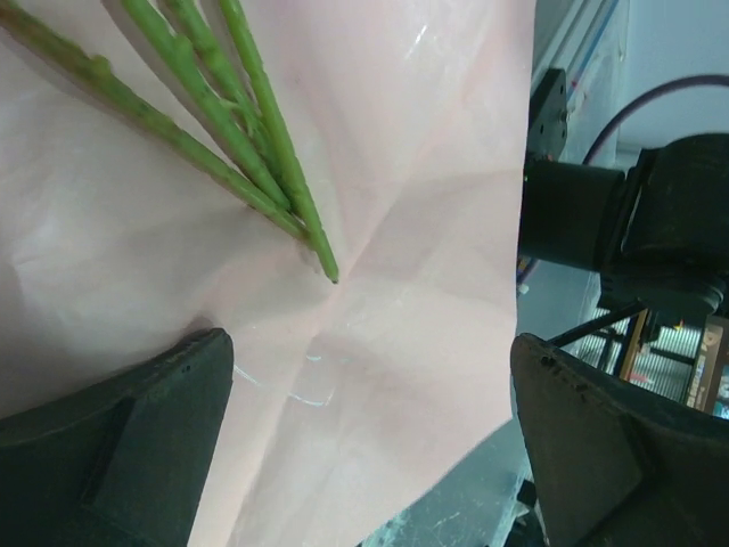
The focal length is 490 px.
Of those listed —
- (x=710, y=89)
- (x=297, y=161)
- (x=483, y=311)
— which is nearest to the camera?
(x=297, y=161)

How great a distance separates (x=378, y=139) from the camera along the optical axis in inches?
7.26

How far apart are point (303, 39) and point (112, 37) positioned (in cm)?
5.8

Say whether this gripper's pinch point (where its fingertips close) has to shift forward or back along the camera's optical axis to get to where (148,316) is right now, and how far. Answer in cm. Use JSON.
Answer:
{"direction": "back", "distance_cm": 2.2}

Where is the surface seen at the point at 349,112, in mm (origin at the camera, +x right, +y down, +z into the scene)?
(-5, -55, 168)

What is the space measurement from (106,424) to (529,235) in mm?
265

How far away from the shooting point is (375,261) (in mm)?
205

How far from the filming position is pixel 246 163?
13.1 cm

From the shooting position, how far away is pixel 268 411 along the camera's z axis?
0.579 feet

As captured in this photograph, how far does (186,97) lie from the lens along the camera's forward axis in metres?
0.118

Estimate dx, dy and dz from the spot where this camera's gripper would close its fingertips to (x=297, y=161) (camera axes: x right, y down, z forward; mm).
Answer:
(-22, -54, 7)

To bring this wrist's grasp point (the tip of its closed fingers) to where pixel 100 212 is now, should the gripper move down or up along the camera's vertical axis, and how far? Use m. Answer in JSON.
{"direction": "up", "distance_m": 0.032}

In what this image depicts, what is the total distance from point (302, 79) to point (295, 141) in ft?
0.061

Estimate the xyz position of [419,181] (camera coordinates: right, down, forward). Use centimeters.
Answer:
(2.4, -4.0, 21.5)

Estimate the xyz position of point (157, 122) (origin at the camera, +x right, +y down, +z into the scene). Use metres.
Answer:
(-0.046, -0.034, 0.111)

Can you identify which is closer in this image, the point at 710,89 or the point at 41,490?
the point at 41,490

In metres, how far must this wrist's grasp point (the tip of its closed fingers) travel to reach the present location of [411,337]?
0.088

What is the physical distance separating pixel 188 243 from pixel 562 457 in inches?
4.13

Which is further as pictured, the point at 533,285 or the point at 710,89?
the point at 710,89

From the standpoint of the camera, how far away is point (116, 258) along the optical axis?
11.7 centimetres

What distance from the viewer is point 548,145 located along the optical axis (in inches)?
13.59

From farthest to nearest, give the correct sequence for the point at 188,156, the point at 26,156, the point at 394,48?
the point at 394,48
the point at 188,156
the point at 26,156

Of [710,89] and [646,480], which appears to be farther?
[710,89]

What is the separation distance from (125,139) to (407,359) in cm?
16.1

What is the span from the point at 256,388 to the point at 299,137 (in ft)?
0.276

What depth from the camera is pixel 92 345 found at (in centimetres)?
11.7

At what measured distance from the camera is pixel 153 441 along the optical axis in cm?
9.8
